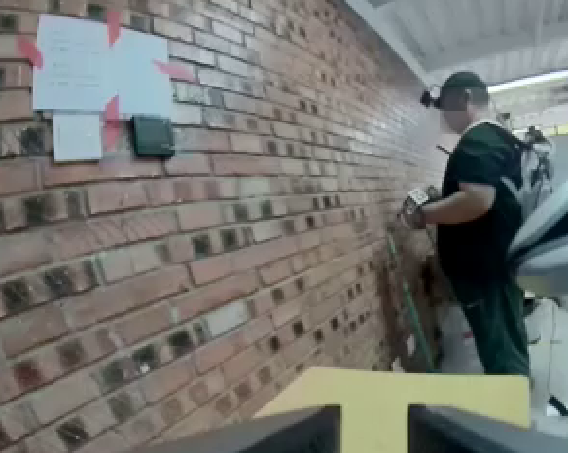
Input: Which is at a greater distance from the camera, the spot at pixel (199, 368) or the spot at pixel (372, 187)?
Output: spot at pixel (372, 187)
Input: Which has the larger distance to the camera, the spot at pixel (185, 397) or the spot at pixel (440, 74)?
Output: spot at pixel (440, 74)
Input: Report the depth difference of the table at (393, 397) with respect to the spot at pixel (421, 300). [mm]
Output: -1124
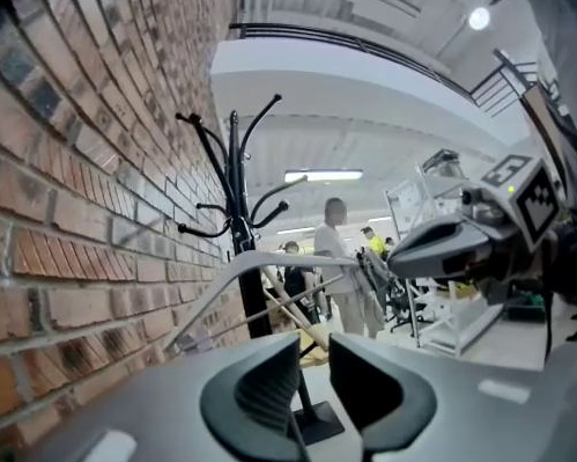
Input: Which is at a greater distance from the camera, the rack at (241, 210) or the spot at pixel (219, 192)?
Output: spot at pixel (219, 192)
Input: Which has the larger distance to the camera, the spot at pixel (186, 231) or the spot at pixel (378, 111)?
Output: spot at pixel (378, 111)
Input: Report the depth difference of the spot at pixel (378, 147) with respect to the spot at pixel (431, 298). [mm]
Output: 829
